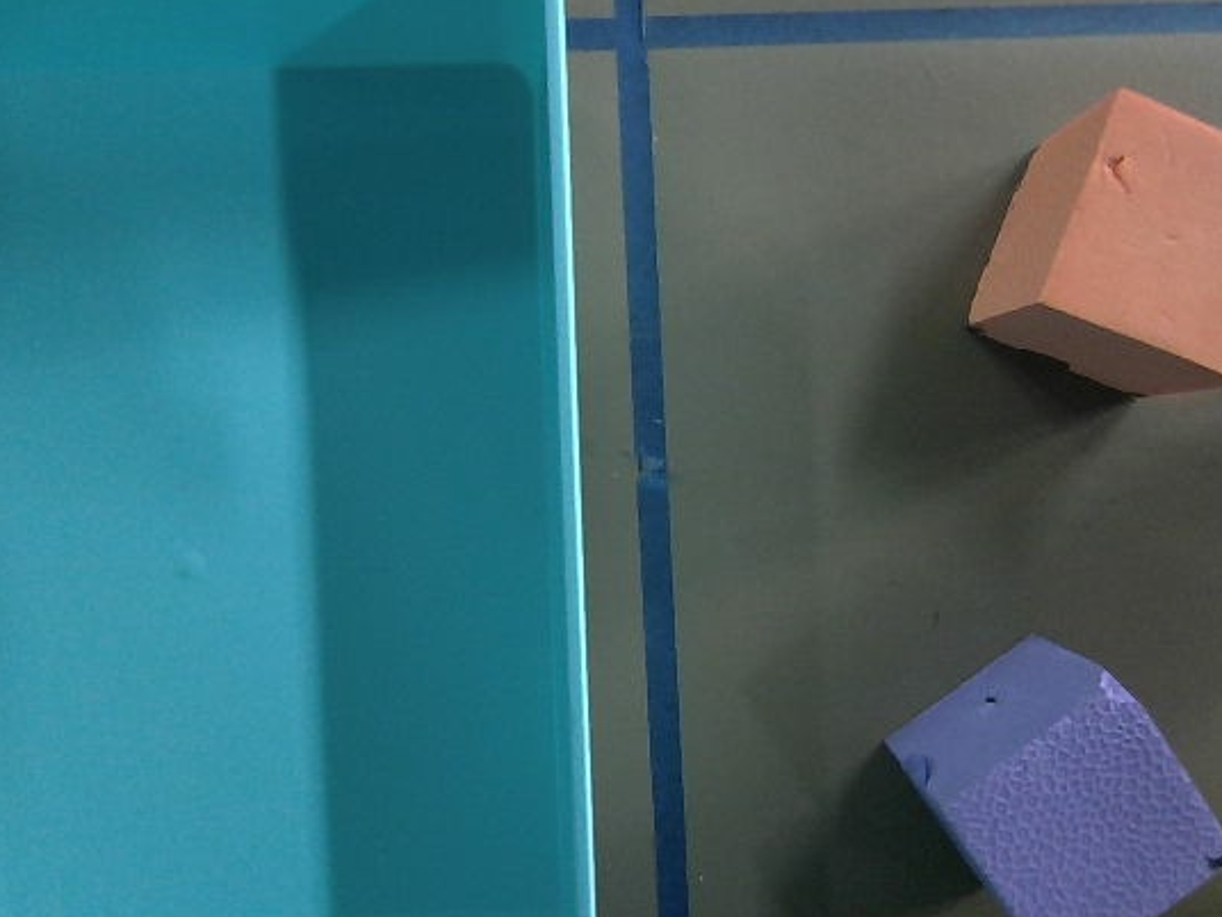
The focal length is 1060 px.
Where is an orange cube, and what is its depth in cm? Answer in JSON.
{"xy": [1157, 231], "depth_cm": 28.1}
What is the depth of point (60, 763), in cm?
32.5
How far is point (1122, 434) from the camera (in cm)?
34.2
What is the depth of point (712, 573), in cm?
33.6
